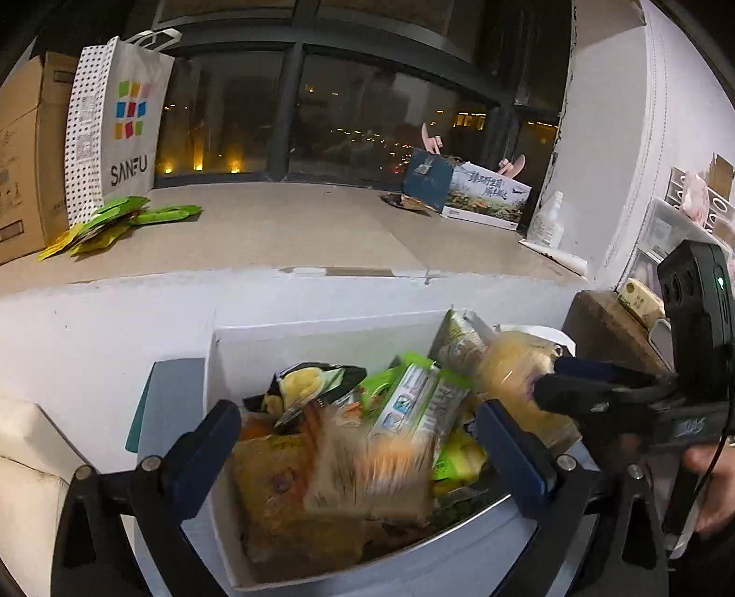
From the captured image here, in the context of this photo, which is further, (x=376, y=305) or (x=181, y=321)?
(x=376, y=305)

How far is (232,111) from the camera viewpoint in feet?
1.95

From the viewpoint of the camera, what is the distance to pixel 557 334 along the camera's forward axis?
1.034 feet

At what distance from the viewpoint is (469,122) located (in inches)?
31.78

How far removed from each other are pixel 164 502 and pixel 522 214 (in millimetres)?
954

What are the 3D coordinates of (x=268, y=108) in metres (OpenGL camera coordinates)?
(-0.261, 0.523, -0.622)

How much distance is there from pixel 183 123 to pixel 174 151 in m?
0.09

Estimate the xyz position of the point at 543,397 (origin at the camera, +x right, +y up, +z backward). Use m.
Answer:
(0.095, -0.051, -0.126)

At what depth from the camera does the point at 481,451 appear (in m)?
0.22

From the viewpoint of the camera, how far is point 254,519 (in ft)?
0.45

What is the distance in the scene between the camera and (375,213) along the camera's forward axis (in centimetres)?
58.1

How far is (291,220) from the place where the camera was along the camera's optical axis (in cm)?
45.4

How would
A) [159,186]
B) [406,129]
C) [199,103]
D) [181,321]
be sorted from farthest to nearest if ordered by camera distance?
1. [406,129]
2. [159,186]
3. [199,103]
4. [181,321]

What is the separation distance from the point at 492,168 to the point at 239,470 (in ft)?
3.55

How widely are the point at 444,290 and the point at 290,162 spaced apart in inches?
23.68

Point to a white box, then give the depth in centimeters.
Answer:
(319, 332), 26.3 centimeters

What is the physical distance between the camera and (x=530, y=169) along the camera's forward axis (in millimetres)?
769

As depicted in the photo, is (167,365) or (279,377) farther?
(167,365)
